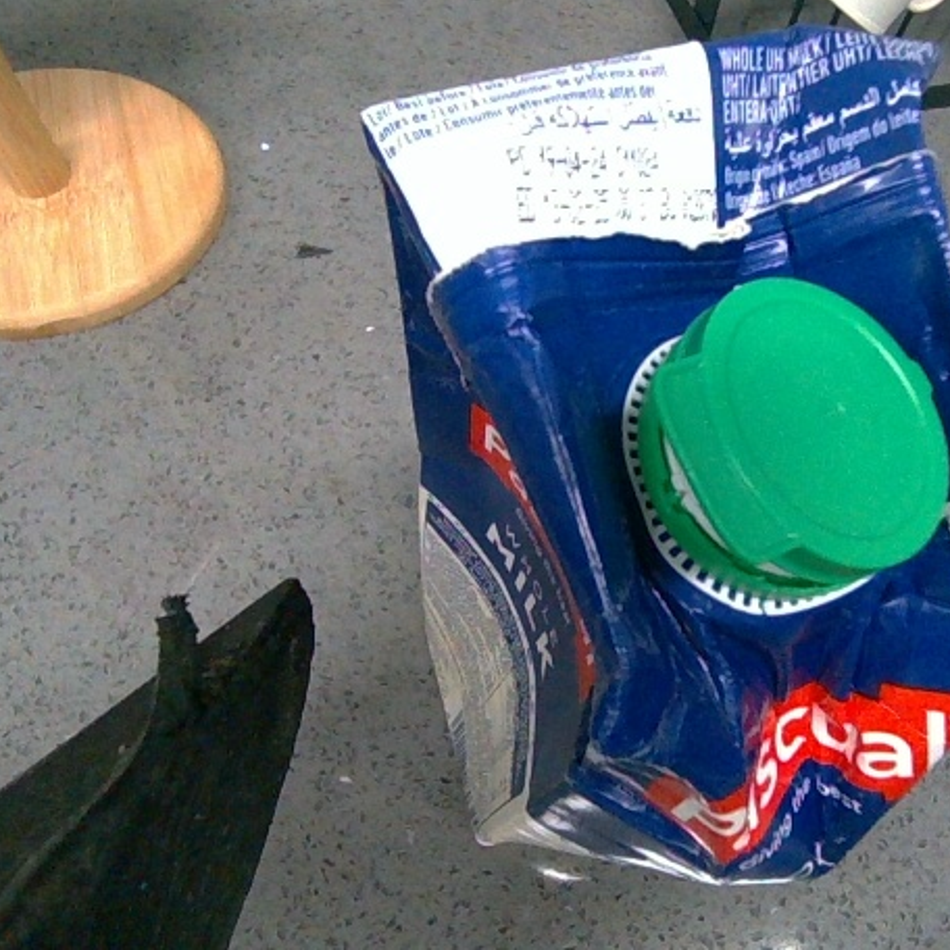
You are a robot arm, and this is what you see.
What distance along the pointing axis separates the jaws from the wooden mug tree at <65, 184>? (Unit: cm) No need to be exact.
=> 25
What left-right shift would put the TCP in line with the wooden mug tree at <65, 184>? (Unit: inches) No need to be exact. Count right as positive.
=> -8
